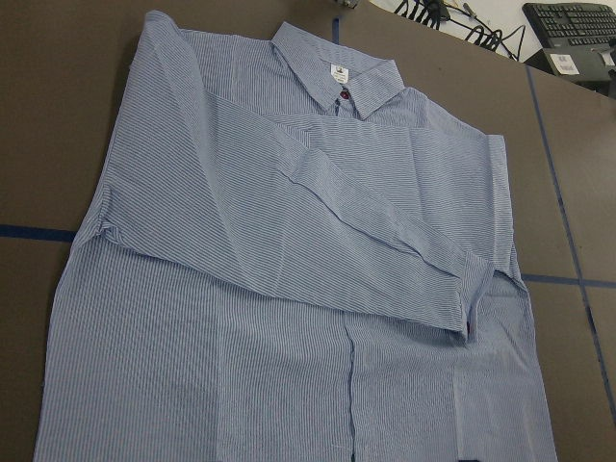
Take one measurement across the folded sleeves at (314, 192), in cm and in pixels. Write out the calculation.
Real span ≈ 38.6 cm
Endpoints: (114, 128), (442, 233)
Span in the image = √((442 - 114)² + (233 - 128)²) = 344 px
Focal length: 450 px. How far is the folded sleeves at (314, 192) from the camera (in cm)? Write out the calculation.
Depth = focal length × real span / span in the image = 450 × 38.6 / 344 = 50.5 cm
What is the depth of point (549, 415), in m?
0.546
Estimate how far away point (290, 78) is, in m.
0.539
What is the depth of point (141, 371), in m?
0.363
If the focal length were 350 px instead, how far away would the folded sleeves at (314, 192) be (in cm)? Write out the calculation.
Depth = focal length × real span / span in the image = 350 × 38.6 / 344 = 39.3 cm
